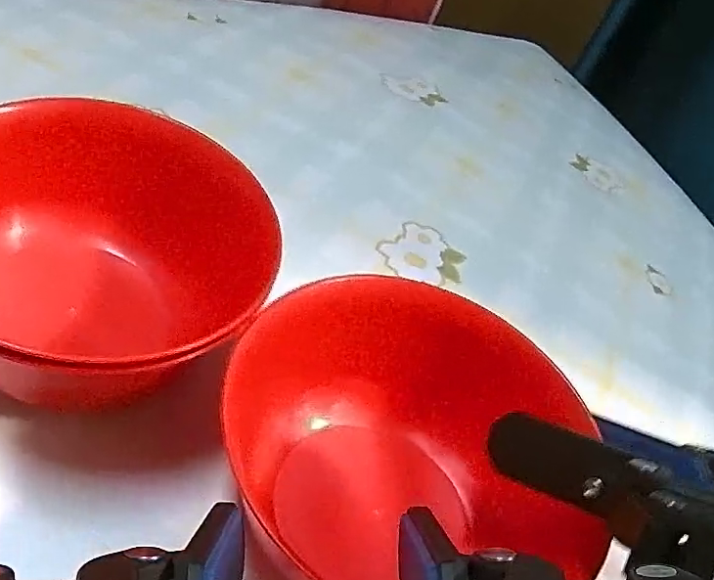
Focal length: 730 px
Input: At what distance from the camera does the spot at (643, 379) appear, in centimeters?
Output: The spot at (643, 379) lies at roughly 31.6 centimeters from the camera.
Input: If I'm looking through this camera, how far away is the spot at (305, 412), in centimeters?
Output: Relative to the camera, the spot at (305, 412) sits at a depth of 21.3 centimeters.
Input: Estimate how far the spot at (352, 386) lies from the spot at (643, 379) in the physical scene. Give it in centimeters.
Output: The 3D distance between the spot at (643, 379) and the spot at (352, 386) comes to 16.3 centimeters.
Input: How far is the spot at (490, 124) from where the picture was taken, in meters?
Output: The camera sees the spot at (490, 124) at a depth of 0.458 meters.
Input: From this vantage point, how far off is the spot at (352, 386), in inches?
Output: In camera coordinates, the spot at (352, 386) has a depth of 8.7 inches.
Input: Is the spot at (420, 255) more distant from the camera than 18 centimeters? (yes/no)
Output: yes
